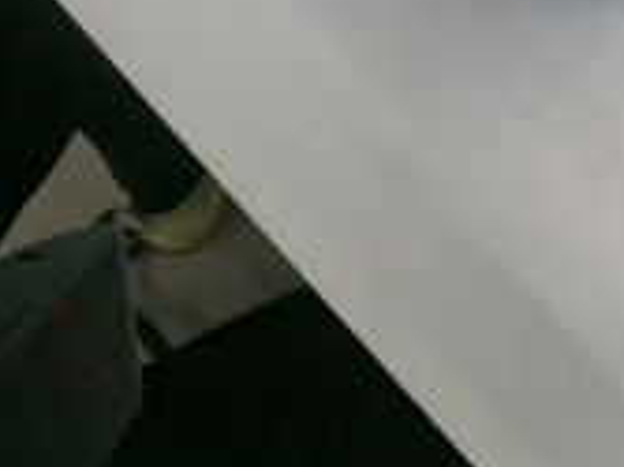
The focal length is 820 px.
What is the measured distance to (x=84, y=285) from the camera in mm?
85

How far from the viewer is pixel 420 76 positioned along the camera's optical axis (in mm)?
179

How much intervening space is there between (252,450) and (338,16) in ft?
0.533

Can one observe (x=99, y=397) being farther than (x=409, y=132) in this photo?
No

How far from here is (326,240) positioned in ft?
0.605

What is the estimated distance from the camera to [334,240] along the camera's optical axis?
18.4cm

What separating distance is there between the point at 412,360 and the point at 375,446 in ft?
0.394

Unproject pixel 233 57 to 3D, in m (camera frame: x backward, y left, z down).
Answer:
(-0.189, 0.017, -0.040)

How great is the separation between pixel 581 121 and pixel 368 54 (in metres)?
0.050

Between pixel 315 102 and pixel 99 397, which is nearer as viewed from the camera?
pixel 99 397

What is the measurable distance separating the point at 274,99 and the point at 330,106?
0.013m

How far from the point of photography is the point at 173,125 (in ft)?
0.634

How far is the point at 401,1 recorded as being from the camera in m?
0.179

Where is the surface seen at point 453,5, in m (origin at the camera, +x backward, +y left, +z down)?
(-0.176, -0.032, -0.051)

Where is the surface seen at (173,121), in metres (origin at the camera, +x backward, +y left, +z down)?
(-0.193, 0.031, -0.026)

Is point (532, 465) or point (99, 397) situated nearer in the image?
point (99, 397)

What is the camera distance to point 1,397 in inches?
2.83

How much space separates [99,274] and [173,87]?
11.2cm

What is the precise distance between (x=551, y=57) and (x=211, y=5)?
7.8cm

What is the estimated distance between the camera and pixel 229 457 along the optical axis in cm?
28.6

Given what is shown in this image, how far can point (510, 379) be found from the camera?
174 millimetres
